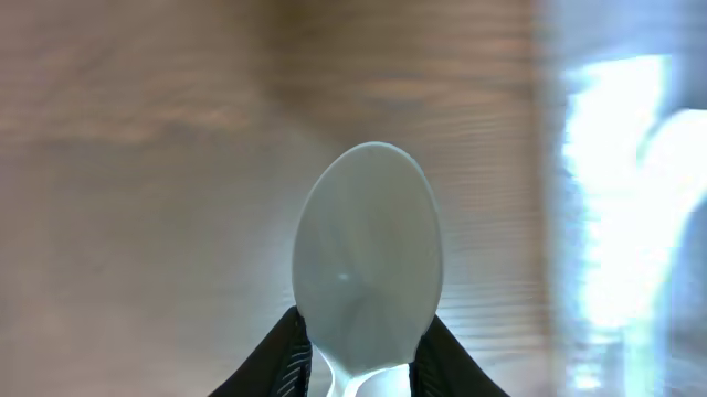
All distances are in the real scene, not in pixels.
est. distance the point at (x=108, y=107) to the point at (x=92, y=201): 0.061 metres
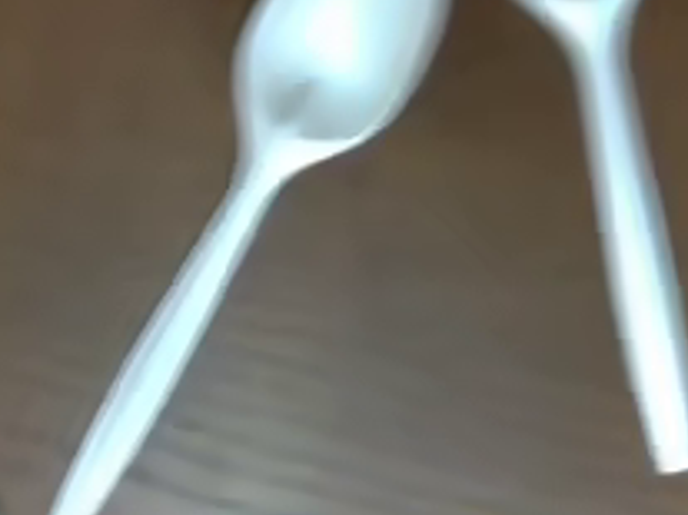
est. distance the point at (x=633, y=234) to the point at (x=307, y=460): 0.092 metres
